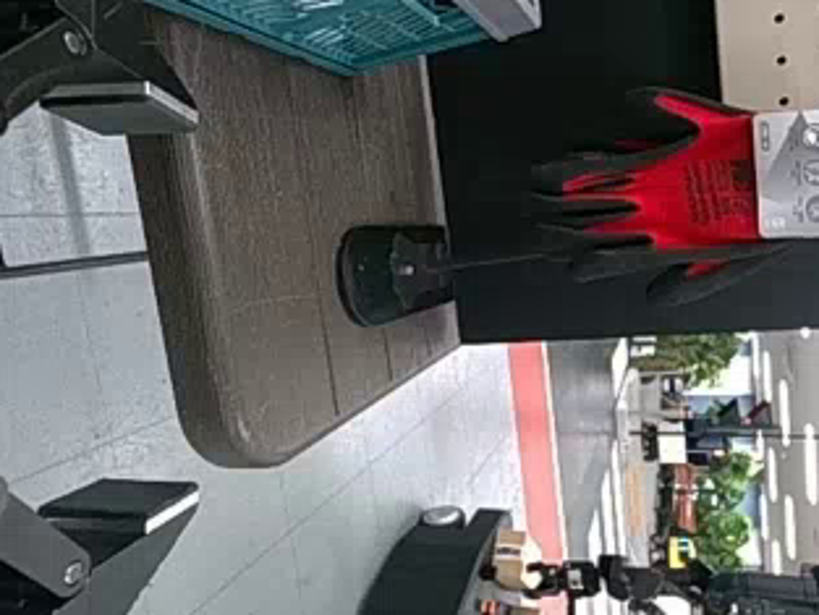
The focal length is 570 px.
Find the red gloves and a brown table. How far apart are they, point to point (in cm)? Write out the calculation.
Red gloves: at (679, 189), depth ≈ 35.4 cm
Brown table: at (273, 255), depth ≈ 35.0 cm
Offset in the image plane ≈ 25.5 cm
Depth offset = 35.4 - 35.0 = 0.4 cm
Straight-line distance = √(offset in the image plane² + depth offset²) = √(25.5² + 0.4²) = 25.5 cm
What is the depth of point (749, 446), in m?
4.408
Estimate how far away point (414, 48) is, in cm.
40.9
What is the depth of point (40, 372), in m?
0.924
